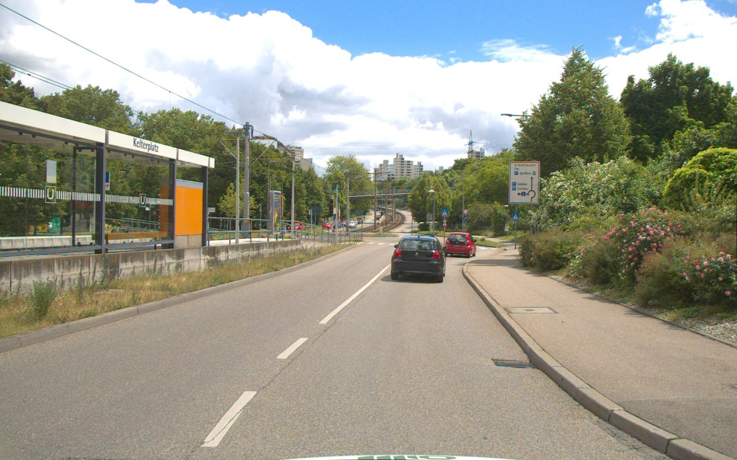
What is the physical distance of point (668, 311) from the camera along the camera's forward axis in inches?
436

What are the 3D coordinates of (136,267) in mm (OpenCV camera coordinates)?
(-5800, 953, 15124)

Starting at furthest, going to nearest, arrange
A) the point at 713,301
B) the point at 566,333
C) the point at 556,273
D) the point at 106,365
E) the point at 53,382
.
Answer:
the point at 556,273 > the point at 713,301 > the point at 566,333 > the point at 106,365 > the point at 53,382

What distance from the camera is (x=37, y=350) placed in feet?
24.7

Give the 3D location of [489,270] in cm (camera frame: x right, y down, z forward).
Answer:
(443, 163, 2381)

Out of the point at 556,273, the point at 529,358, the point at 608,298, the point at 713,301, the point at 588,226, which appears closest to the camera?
the point at 529,358

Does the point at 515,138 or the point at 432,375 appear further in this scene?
the point at 515,138

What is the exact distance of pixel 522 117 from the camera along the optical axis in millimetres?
32410

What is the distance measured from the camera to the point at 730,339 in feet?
27.7

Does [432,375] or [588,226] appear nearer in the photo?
[432,375]

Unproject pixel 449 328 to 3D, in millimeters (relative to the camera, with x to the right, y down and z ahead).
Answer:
(1267, 1657, 10523)

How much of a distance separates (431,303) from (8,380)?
908 centimetres

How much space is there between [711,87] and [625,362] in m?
44.7

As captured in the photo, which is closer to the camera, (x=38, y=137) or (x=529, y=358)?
(x=529, y=358)

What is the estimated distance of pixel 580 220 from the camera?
23418mm

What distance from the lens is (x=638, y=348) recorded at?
808 centimetres

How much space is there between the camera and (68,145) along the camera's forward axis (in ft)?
40.7

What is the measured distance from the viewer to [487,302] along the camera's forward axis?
14.5 metres

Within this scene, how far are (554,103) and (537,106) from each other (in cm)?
114

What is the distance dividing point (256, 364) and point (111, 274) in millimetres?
8094

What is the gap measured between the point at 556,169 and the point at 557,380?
2580 centimetres

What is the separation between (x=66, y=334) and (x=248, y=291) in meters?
6.90

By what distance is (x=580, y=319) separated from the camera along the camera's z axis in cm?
1079
